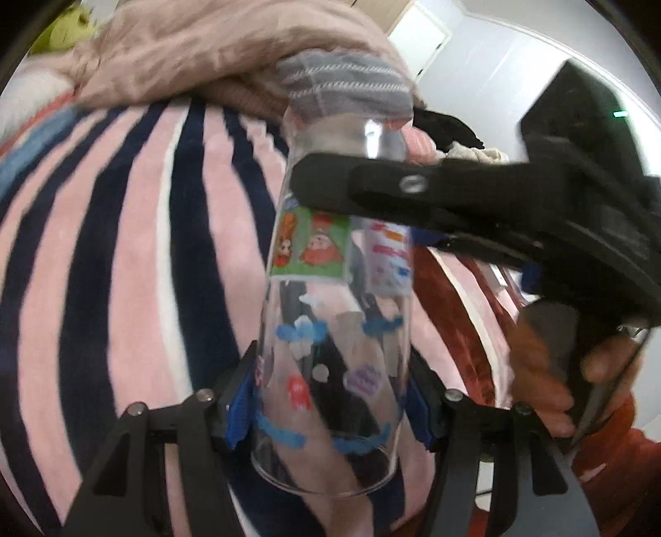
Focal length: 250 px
What's the 3D distance the surface at (277, 184) to the surface at (398, 91)? Use cm. Digits only.
Answer:
32.8
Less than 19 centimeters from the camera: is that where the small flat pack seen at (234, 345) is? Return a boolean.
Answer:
Not in frame
